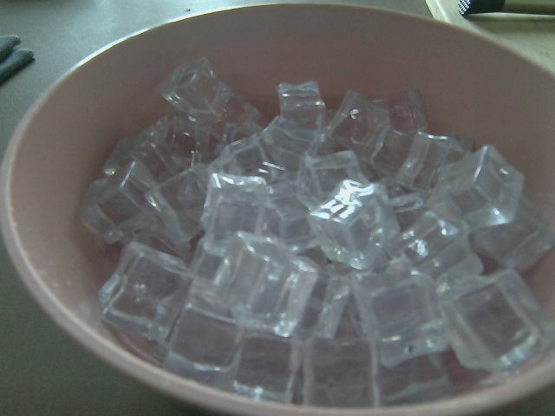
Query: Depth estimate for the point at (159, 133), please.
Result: As far as I can tell, the point at (159, 133) is 0.205 meters from the camera.
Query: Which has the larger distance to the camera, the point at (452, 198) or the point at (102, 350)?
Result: Ranking the point at (452, 198) and the point at (102, 350) by depth, the farther comes out as the point at (452, 198).
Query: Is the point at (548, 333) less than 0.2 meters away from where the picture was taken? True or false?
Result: true
